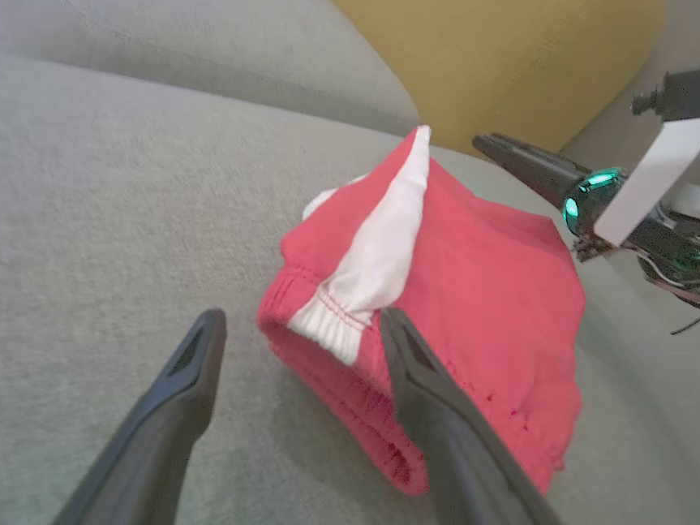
> Distance of the yellow cushion at (495, 53) from the lens? Answer in meters. Leave out the unit.
0.654
> Order the point at (27, 410) and the point at (534, 523) by distance to the camera: which is closest?
point at (534, 523)
> Need the farther of the point at (271, 400) and the point at (577, 28) from the camera.
point at (577, 28)
> what's the real distance the yellow cushion at (495, 53) to the point at (356, 152)
Answer in meters. Leave out the unit.
0.424
